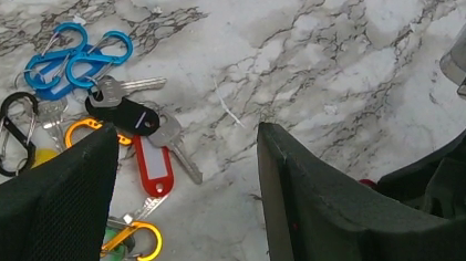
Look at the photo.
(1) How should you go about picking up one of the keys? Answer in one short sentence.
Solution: Pinch it by its attached tag or clip and lift slowly so it doesn't snag on the others.
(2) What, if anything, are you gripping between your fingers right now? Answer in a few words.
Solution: Nothing, the gripper is open.
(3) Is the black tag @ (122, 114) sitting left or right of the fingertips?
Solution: left
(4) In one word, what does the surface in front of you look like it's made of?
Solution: Marble
